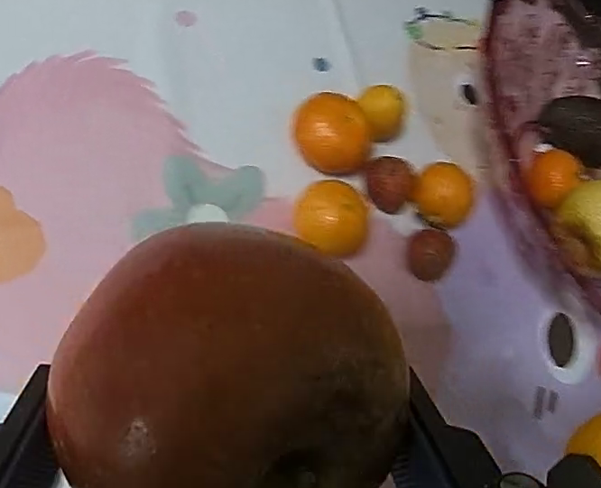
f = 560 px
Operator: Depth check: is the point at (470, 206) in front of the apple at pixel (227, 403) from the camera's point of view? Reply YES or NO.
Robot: NO.
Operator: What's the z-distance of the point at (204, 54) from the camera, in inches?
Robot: 12.2 in, roughly.
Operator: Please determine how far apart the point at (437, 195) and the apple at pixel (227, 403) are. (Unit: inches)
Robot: Looks like 10.4 in.
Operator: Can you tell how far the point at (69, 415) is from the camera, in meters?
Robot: The depth is 0.077 m.
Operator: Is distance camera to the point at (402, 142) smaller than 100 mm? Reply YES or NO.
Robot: NO.
